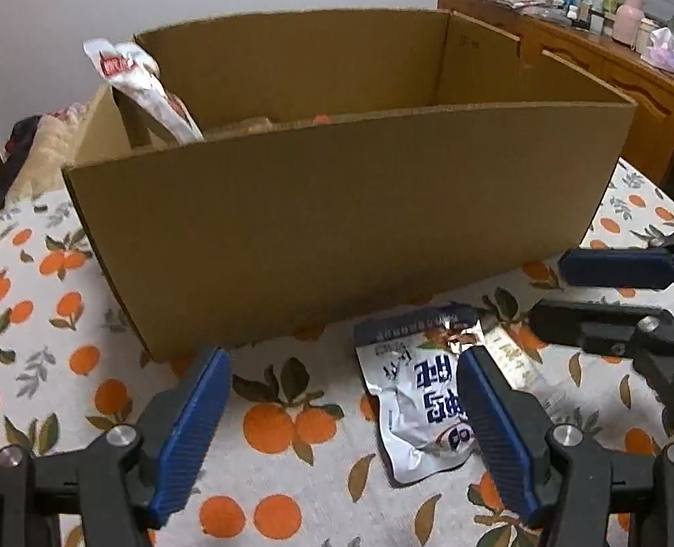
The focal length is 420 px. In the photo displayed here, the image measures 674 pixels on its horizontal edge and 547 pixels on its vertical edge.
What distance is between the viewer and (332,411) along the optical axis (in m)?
0.193

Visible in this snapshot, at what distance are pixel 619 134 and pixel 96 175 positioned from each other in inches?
10.80

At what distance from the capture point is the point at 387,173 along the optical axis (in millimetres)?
164

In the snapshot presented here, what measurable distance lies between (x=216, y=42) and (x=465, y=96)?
234mm

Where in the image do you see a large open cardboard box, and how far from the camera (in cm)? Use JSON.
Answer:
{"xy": [349, 215], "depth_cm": 17.4}

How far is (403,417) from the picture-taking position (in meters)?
0.174

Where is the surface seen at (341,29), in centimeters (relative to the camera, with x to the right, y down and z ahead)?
(0.3, -21.8, 32.6)

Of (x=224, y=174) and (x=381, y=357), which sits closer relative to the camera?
(x=224, y=174)

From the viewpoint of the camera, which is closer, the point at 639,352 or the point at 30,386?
the point at 639,352

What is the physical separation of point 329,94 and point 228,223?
0.259 meters

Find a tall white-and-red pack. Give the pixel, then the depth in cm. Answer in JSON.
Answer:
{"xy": [148, 93], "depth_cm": 21.4}

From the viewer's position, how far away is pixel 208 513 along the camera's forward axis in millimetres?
153

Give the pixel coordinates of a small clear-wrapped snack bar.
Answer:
(512, 361)

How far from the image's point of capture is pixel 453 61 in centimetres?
35.7

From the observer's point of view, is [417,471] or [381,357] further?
[381,357]

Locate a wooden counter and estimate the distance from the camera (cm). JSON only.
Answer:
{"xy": [652, 79], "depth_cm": 94.4}

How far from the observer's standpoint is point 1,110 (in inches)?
57.91

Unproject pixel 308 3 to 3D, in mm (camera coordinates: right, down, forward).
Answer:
(-148, -1325, 1733)

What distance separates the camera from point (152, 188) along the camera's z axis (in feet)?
0.440

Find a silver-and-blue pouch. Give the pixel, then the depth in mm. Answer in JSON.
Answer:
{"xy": [419, 402], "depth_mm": 177}

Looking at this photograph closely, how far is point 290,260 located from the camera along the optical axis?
0.182 m
